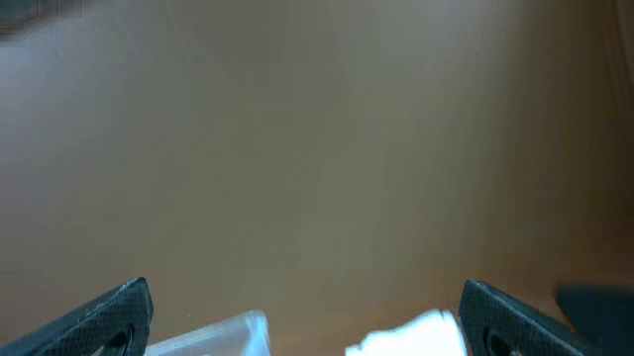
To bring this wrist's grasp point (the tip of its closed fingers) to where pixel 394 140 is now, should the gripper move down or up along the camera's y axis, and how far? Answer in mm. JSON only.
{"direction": "up", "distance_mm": 100}

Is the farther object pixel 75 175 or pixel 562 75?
pixel 75 175

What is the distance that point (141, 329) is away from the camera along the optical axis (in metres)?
0.088

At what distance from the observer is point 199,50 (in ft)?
1.875

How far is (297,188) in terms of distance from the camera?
1.978 ft

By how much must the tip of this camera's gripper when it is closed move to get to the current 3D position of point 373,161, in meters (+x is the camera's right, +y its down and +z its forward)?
(0.109, -0.062, 0.493)

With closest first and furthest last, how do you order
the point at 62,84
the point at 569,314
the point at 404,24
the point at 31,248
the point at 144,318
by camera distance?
the point at 144,318 → the point at 569,314 → the point at 404,24 → the point at 62,84 → the point at 31,248

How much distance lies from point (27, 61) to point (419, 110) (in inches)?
28.71

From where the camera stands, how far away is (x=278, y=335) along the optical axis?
25.66 inches

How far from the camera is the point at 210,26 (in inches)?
22.18

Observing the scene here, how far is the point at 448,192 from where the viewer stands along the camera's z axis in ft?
1.937

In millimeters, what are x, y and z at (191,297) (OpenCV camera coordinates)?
(-250, 246, 653)

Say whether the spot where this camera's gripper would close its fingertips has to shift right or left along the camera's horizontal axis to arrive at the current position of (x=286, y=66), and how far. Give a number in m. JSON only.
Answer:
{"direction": "left", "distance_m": 0.048}

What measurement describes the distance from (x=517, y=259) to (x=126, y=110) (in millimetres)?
783

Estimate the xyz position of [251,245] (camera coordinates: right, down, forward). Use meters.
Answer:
(-0.123, 0.135, 0.626)

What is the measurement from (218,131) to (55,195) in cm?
36.0

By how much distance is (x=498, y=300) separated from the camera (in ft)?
0.257

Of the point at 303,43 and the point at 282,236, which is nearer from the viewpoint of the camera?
the point at 303,43

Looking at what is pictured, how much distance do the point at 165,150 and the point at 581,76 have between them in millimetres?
752

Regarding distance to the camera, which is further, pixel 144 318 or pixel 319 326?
pixel 319 326

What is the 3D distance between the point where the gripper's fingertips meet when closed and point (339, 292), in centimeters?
57.4

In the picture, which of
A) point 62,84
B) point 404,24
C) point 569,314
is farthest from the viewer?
point 62,84

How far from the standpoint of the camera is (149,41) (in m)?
0.573

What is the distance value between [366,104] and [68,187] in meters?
0.599

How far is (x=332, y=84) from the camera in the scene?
57.0 cm

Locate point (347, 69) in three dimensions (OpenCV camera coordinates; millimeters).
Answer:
(58, -189, 565)

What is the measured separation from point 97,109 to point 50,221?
0.833 feet
